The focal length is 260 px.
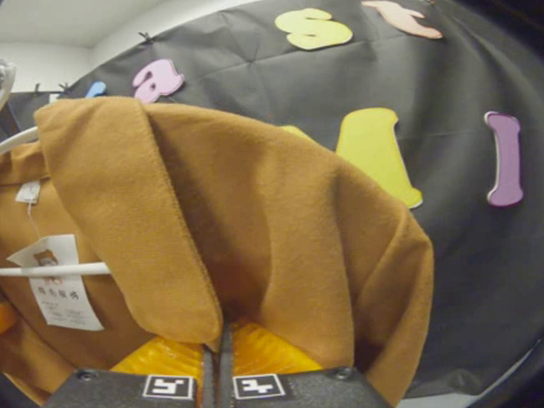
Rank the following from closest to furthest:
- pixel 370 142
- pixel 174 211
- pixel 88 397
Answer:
pixel 88 397 → pixel 174 211 → pixel 370 142

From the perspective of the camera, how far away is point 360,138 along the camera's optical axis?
51.9 centimetres

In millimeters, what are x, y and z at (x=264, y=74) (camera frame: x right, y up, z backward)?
(5, 367, -547)

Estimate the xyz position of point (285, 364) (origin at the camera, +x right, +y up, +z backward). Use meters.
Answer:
(0.010, -0.071, -0.082)

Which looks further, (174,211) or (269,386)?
(174,211)

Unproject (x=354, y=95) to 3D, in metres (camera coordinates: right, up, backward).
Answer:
(0.204, 0.284, -0.498)

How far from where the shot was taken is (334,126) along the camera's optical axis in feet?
1.766

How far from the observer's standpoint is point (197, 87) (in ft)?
1.994

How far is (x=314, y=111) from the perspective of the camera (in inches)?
21.35

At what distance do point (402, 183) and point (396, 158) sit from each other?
0.198 ft

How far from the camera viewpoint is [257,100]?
0.575 meters

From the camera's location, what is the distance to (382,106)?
0.479 m

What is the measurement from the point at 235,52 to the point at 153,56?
0.926ft

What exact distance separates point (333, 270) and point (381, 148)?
0.497m

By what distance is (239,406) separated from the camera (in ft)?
0.158

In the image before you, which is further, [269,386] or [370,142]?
[370,142]

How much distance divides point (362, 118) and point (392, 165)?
0.131 metres

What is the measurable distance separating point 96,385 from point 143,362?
31 mm

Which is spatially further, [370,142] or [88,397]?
[370,142]

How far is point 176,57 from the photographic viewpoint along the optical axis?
0.585 m

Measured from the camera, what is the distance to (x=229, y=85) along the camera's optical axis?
1.911 ft

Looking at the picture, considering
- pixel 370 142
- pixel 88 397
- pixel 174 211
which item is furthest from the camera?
pixel 370 142

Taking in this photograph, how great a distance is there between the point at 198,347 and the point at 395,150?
55.1cm
